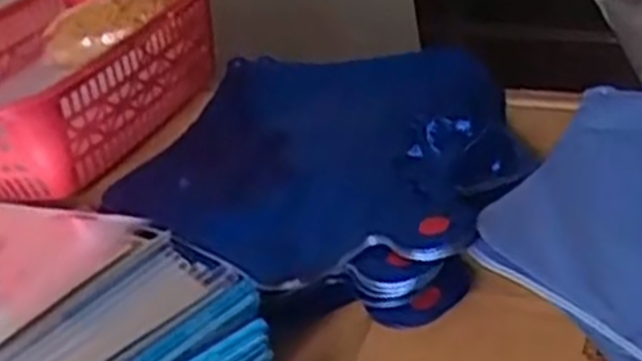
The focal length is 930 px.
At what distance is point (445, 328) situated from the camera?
42.4 centimetres

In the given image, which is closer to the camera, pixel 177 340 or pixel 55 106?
pixel 177 340

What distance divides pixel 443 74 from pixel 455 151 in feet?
0.32

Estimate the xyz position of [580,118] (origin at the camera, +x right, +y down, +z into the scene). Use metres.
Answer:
(0.159, -0.038, 0.551)

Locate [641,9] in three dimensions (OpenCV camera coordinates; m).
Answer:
(0.760, -0.406, 2.110)

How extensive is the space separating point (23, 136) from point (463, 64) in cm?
27.2

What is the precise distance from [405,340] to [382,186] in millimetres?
117

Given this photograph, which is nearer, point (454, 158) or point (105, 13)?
point (454, 158)

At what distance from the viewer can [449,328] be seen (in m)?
0.42

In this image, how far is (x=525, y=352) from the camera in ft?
1.33

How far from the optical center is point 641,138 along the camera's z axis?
1.701ft

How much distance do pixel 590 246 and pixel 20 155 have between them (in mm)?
332

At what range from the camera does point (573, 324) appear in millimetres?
413

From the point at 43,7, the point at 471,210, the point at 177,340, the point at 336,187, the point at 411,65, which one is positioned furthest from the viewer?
the point at 43,7

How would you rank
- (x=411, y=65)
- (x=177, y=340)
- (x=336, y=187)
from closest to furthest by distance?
1. (x=177, y=340)
2. (x=336, y=187)
3. (x=411, y=65)

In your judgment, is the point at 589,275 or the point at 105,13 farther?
the point at 105,13

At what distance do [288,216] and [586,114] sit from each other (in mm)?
191

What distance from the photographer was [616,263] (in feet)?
1.41

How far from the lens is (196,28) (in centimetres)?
65.6

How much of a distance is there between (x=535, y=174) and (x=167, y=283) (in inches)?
7.88

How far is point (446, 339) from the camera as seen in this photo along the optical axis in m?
0.42

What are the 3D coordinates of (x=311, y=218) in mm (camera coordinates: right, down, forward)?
(-5, 21, 519)

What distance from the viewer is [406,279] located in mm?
442
